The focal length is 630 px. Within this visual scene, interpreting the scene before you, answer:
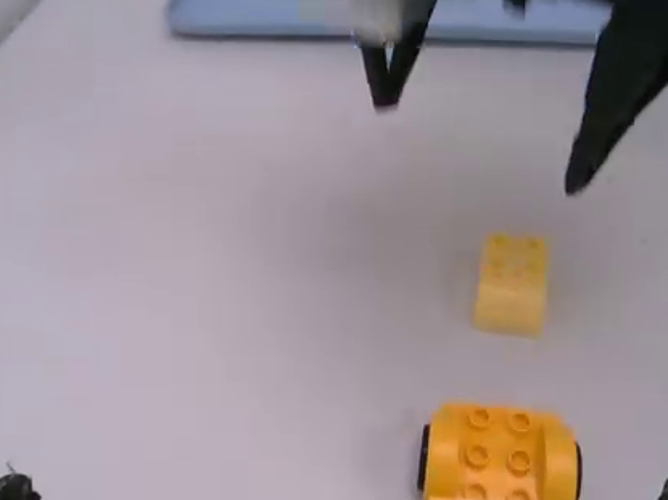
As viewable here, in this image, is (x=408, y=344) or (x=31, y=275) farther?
(x=31, y=275)

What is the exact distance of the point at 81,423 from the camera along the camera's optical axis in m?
0.29

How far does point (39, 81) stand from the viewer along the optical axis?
0.50 metres

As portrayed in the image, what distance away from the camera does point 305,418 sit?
0.925 ft

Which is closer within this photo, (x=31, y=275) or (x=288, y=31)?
(x=31, y=275)

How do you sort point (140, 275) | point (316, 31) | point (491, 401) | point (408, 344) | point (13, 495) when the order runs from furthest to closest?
point (316, 31) > point (140, 275) > point (408, 344) > point (491, 401) > point (13, 495)

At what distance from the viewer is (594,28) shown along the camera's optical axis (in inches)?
17.98

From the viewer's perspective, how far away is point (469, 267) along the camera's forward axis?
0.33m

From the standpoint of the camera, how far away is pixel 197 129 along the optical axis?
436mm

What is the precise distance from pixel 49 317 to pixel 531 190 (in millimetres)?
279

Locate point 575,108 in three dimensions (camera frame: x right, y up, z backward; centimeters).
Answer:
(15.8, 9.2, -41.4)

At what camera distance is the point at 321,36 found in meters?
0.50

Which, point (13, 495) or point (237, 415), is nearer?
point (13, 495)

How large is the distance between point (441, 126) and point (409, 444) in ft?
0.73

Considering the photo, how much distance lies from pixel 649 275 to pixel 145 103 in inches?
13.81

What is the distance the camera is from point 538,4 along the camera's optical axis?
0.49 meters

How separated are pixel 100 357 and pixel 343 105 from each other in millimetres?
233

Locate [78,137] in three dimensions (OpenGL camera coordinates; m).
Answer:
(-0.178, 0.078, -0.442)

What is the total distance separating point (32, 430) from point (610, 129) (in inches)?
10.95

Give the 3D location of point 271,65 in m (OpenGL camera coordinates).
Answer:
(-0.047, 0.139, -0.481)

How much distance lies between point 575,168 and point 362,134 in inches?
7.80

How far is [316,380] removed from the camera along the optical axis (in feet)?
0.97

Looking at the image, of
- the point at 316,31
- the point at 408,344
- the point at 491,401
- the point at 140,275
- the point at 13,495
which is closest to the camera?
the point at 13,495
